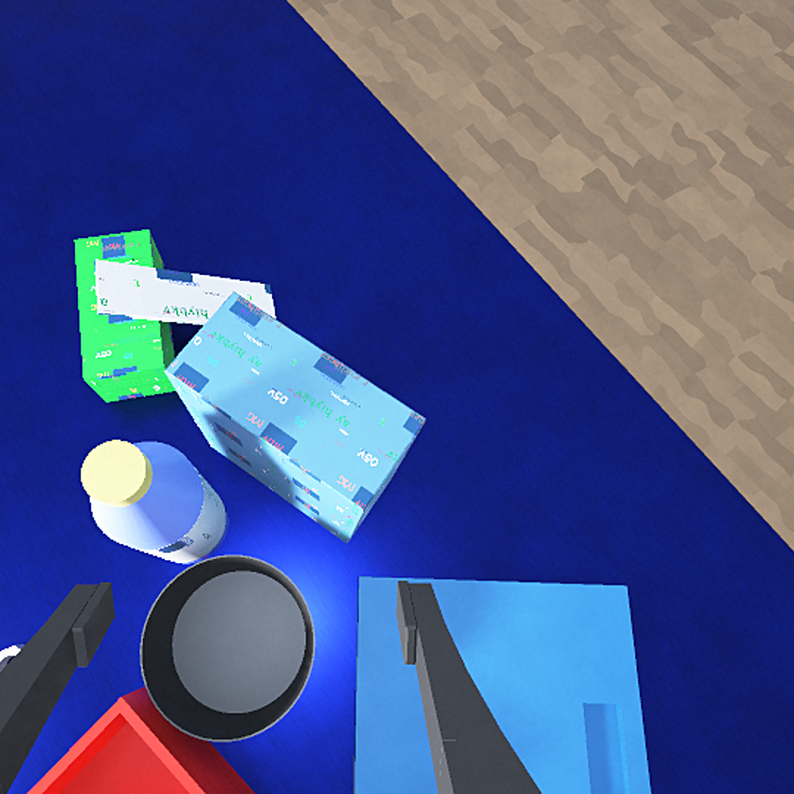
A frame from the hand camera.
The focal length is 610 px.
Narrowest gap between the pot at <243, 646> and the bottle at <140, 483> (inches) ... 0.4
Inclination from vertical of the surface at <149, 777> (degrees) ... 90
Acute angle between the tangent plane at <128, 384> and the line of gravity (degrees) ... 0
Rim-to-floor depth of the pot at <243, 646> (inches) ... 2.4
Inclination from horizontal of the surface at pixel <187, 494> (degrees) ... 66
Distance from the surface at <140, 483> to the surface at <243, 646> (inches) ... 7.9
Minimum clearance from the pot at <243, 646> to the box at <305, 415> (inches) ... 1.8
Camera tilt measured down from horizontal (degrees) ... 69
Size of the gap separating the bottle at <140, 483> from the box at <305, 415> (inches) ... 1.1
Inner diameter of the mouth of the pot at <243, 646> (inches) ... 4.1
